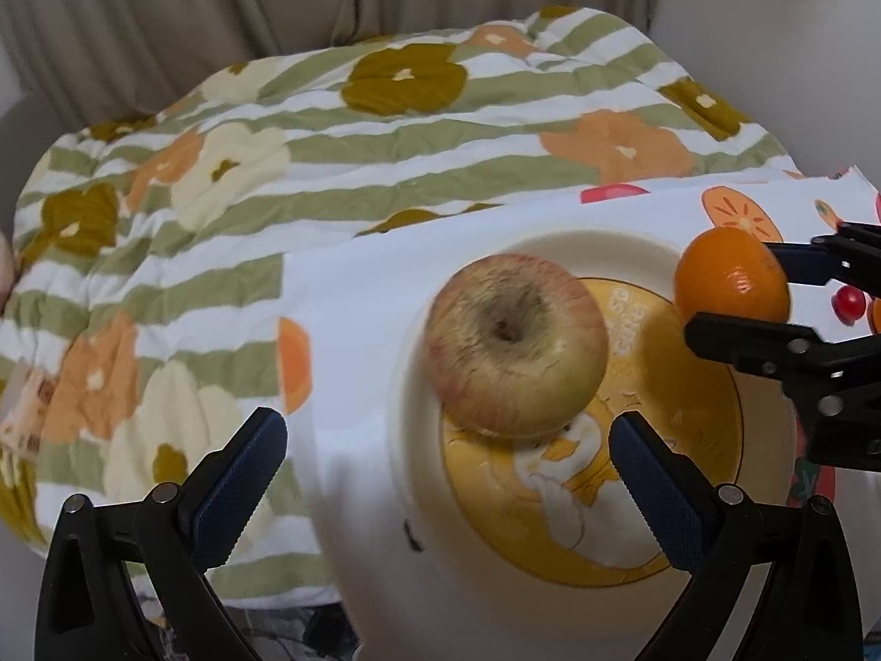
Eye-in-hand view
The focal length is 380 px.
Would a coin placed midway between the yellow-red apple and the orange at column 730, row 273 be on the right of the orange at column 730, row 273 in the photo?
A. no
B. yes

A.

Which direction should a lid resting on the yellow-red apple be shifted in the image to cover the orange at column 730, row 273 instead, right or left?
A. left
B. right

B.

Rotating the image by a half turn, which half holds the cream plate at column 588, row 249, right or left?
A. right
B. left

B.

